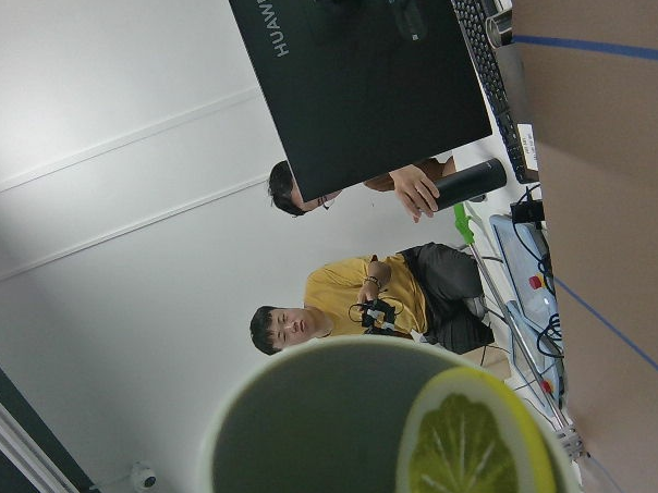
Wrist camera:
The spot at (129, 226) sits 2.685 m from the camera.
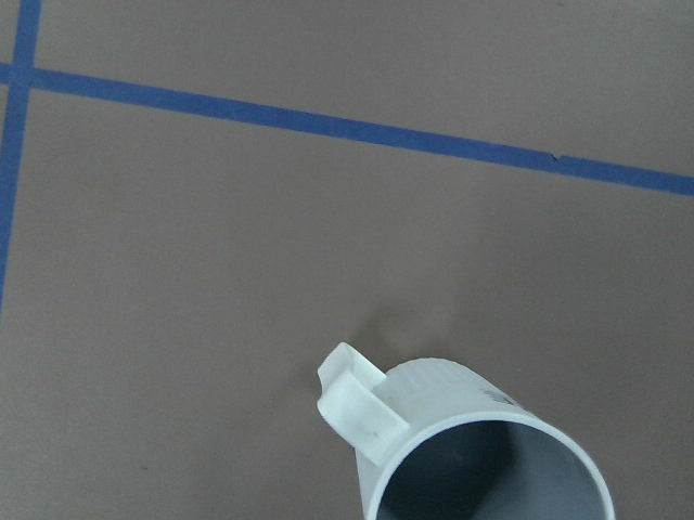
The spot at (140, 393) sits 0.253 m from the camera.
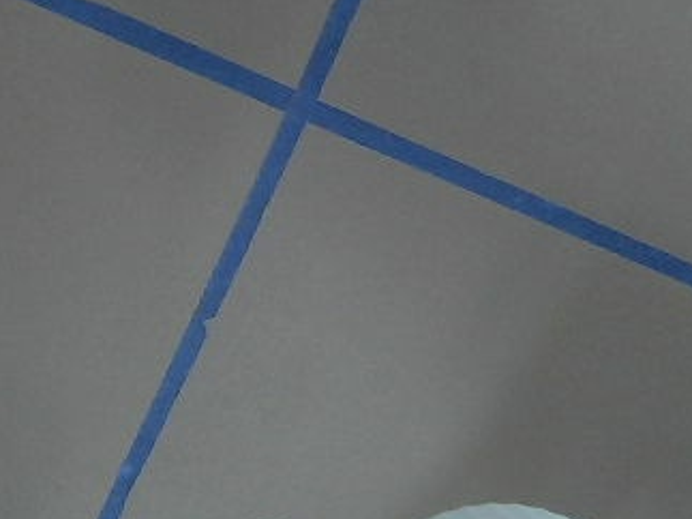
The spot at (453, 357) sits 0.471 m from the camera.
